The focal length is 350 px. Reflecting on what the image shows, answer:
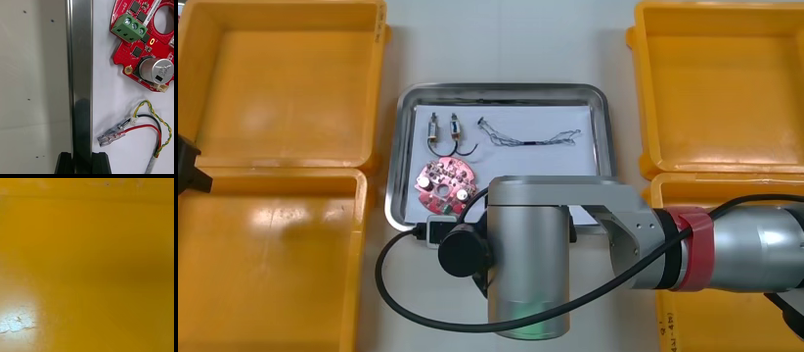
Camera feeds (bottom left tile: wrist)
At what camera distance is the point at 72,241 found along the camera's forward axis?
0.239 meters

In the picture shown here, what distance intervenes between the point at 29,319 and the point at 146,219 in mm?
116

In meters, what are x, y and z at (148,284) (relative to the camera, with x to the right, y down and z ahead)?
(0.045, 0.014, 0.260)

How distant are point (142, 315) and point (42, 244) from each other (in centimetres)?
9.6

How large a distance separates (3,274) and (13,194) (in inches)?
4.08

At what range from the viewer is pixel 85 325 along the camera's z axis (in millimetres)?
274

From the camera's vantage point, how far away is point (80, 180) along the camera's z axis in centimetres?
15.3

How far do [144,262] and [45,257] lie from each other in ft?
0.230

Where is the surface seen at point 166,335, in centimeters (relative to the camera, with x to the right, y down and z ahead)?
(6.3, 5.5, 28.4)

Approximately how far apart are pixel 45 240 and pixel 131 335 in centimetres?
10.6

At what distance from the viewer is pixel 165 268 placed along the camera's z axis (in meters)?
0.254

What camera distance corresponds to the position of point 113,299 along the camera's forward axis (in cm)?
26.4

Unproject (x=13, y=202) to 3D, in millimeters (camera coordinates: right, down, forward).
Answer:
(-48, -41, 222)

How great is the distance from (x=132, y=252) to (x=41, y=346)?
106 millimetres

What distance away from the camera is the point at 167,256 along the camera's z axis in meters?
0.250

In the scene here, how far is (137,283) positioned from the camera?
25.9 centimetres

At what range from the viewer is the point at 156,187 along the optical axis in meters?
0.157

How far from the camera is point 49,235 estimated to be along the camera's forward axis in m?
0.236
